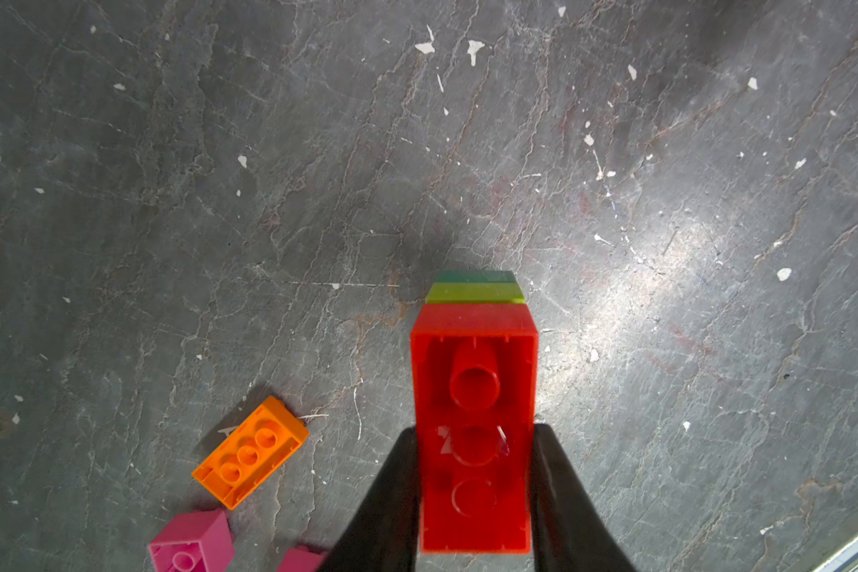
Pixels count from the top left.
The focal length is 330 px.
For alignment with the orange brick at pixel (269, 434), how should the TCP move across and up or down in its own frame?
The in-plane displacement from the gripper axis to the orange brick at pixel (269, 434) amounts to 0.122 m to the left and 0.086 m down.
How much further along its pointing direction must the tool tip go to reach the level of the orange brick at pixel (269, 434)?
Measured along the approach axis, the fingertips are short of the orange brick at pixel (269, 434) by 0.070 m.
